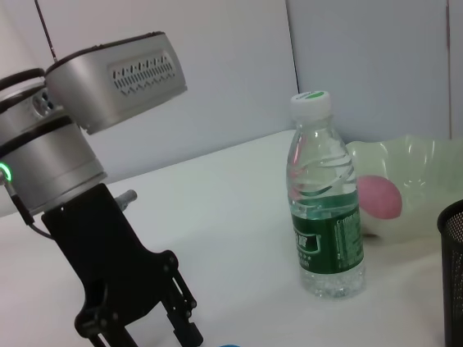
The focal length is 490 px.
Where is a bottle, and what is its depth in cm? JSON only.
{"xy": [323, 198], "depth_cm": 40.2}
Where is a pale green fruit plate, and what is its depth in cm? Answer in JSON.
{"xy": [434, 172], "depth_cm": 61.3}
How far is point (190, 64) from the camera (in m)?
0.842
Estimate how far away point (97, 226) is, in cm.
33.0
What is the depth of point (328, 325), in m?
0.411
